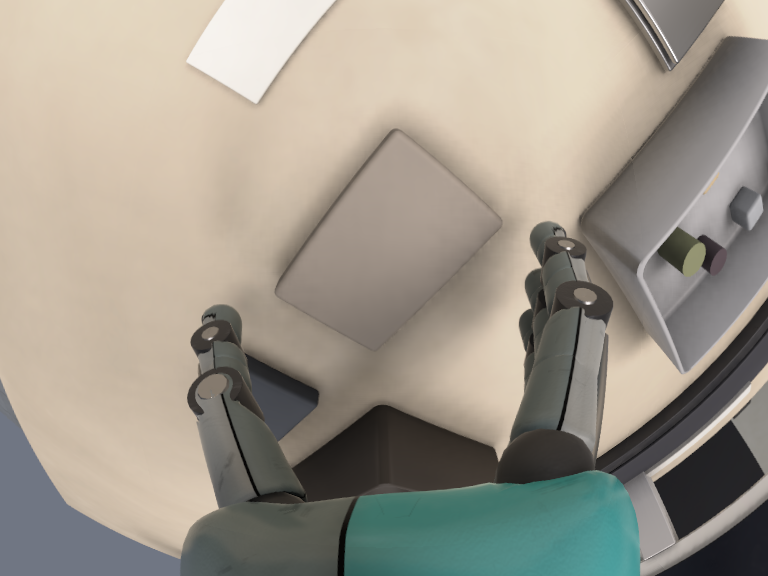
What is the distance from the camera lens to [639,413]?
0.258m

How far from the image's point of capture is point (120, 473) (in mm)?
305

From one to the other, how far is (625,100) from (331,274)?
164mm

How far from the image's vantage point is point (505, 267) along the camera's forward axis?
15.7 centimetres

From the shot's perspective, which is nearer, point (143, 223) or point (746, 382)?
point (143, 223)

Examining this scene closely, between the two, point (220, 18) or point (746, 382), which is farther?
point (746, 382)

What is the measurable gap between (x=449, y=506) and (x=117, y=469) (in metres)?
0.508

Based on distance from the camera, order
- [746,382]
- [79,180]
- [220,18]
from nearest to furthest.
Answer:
[220,18] < [79,180] < [746,382]

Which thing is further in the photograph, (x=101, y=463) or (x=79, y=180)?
(x=101, y=463)

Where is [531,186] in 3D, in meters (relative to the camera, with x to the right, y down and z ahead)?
(0.067, -0.046, 0.135)

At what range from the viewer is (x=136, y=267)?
14.6cm

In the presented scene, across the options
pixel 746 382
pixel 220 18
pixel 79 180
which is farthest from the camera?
pixel 746 382

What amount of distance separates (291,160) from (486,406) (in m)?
0.199

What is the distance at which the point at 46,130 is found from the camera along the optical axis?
9.7 cm

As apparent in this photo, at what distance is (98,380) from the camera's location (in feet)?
0.647

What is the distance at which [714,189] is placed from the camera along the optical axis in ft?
0.418

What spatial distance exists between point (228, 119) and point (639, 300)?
0.681 feet

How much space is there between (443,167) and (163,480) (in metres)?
0.449

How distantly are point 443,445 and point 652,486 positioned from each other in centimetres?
39.7

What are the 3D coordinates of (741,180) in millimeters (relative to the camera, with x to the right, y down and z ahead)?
(247, -74, 122)

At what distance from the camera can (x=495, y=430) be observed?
237mm

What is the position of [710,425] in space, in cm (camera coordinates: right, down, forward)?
(45.4, 19.1, 26.8)

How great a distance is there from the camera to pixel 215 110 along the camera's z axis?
111 mm
